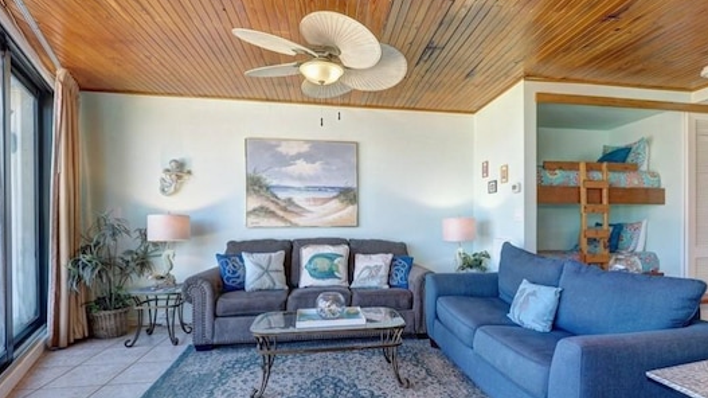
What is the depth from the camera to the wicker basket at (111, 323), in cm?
331.4
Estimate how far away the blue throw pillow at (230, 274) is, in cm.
342.4
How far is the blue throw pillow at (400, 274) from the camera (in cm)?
361.5
